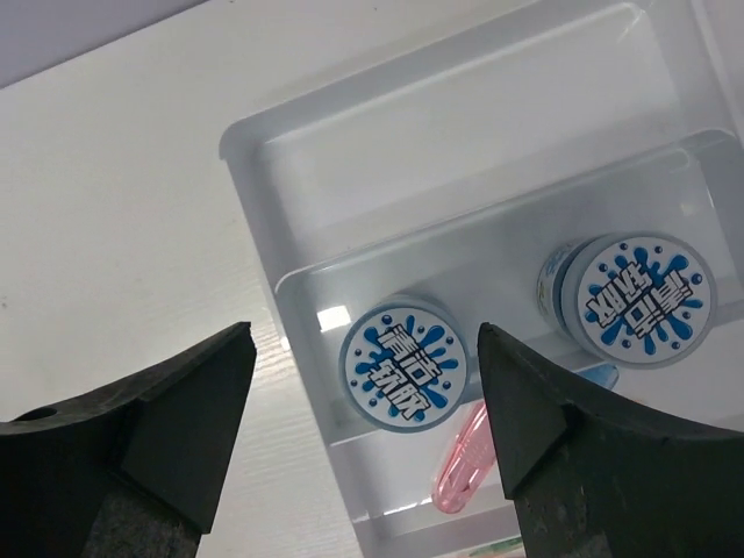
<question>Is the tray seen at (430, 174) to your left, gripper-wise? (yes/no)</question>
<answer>No.</answer>
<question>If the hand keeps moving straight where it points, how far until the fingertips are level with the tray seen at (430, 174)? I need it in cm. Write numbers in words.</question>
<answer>Fifteen centimetres.</answer>
